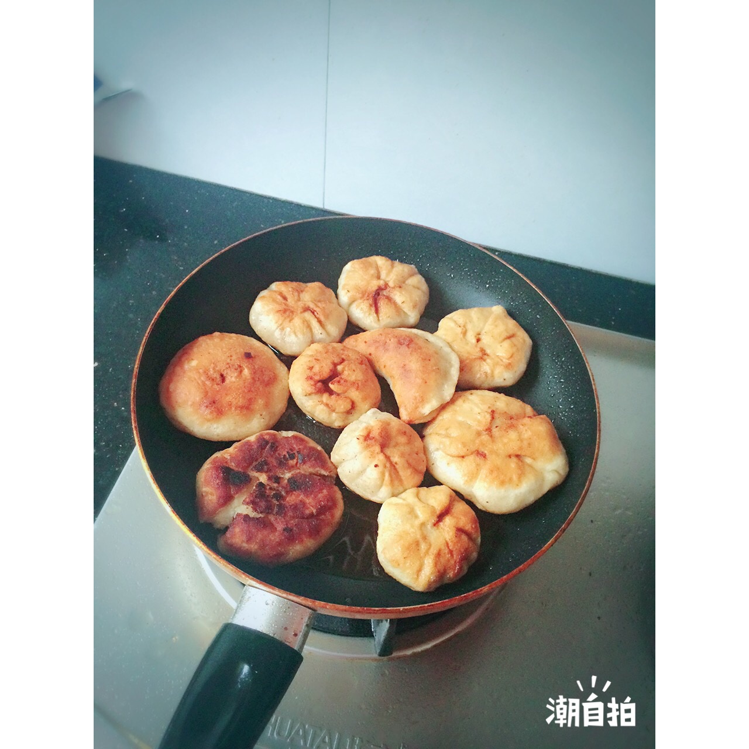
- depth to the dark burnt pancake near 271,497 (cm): 46.0
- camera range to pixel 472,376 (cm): 52.7
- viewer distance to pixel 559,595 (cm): 53.5
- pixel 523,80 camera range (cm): 60.0
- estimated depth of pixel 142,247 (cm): 67.0
